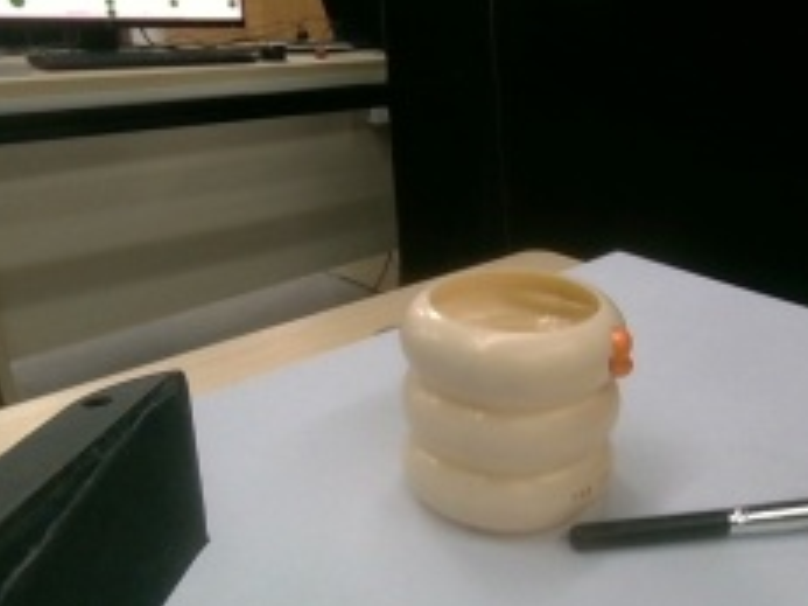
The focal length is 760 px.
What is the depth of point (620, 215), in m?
1.297
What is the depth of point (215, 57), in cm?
162.1
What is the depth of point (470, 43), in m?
1.451
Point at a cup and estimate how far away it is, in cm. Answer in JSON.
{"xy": [505, 401], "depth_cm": 31.5}
